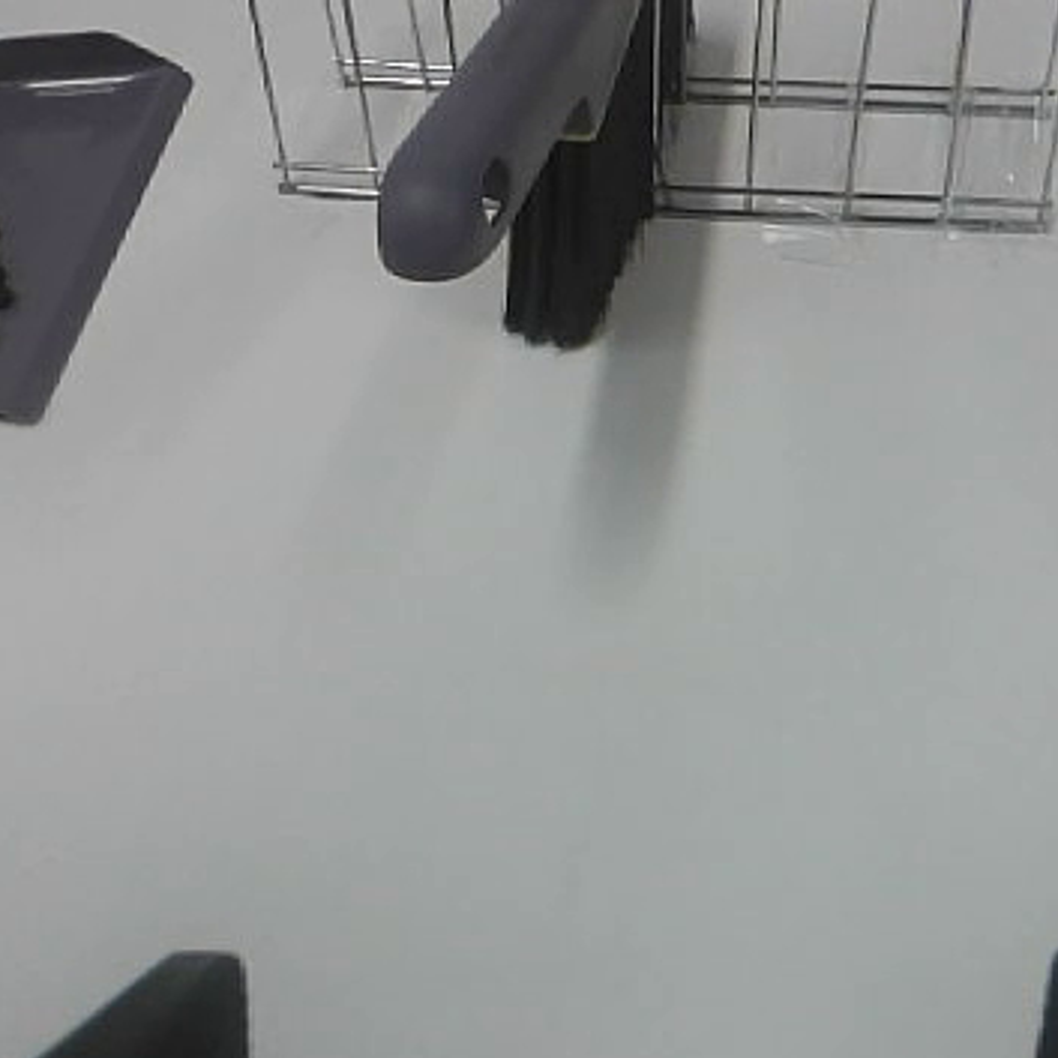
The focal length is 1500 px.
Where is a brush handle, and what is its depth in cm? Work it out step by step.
Location: (529, 91)
Opposite edges: (450, 86), (544, 161)
Apparent size = sqrt((544 - 450)^2 + (161 - 86)^2) = 120 px
Actual size ≈ 3.0 cm
Depth = focal length * actual size / apparent size = 1500 * 3.0 / 120 = 37.5 cm
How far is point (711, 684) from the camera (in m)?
0.430
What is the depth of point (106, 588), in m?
0.460
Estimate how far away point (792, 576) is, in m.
0.455
